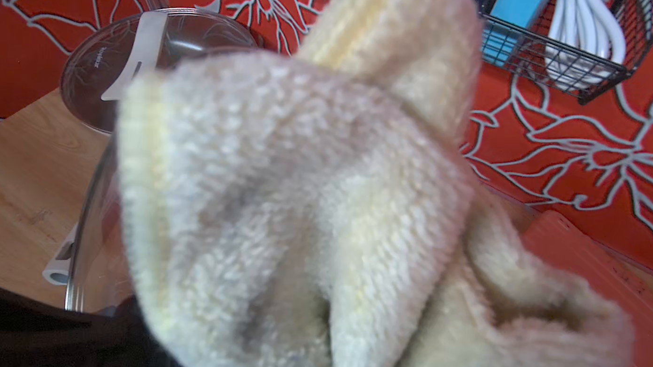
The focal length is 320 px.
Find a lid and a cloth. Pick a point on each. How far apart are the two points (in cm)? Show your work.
Lid: at (179, 32), depth ≈ 61.5 cm
Cloth: at (333, 269), depth ≈ 6.7 cm
Offset across the image ≈ 44.6 cm
Depth offset = 61.5 − 6.7 = 54.8 cm
Straight-line distance = √(offset across the image² + depth offset²) = √(44.6² + 54.8²) = 70.7 cm
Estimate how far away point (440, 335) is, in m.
0.070
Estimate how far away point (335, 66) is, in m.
0.058
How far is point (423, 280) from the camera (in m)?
0.063
